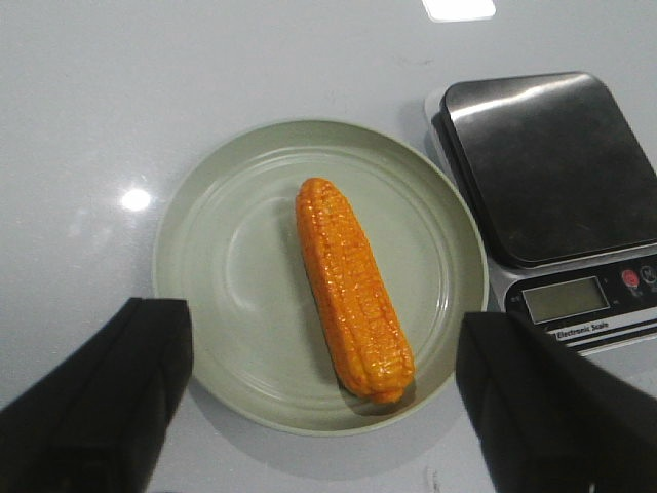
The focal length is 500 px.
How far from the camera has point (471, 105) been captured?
351 mm

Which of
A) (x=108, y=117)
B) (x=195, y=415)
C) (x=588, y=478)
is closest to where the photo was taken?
(x=588, y=478)

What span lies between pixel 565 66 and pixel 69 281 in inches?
16.37

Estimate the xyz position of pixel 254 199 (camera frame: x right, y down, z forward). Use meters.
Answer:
(-0.048, -0.015, 0.324)

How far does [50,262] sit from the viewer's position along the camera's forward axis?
299 mm

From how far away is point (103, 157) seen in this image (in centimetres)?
33.2

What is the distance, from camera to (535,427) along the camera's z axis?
77mm

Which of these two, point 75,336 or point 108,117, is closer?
point 75,336

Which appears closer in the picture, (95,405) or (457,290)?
(95,405)

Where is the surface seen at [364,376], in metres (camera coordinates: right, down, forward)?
(0.018, 0.078, 0.257)

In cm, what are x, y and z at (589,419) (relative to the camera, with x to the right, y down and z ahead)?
(3.8, 2.9, 7.5)

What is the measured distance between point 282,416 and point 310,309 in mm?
64

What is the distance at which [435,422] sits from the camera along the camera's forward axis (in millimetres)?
295

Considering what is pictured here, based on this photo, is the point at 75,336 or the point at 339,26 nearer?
the point at 75,336

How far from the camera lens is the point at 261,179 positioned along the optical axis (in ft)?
1.084

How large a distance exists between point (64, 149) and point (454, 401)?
293 millimetres

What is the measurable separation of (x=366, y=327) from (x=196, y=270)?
106mm

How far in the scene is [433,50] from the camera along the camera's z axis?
419 millimetres

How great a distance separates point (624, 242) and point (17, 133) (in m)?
0.397

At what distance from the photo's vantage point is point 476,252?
12.33 inches

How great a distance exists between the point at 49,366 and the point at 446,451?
225 millimetres

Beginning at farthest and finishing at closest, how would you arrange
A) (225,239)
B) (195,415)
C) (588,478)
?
1. (225,239)
2. (195,415)
3. (588,478)

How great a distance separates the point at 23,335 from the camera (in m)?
0.279
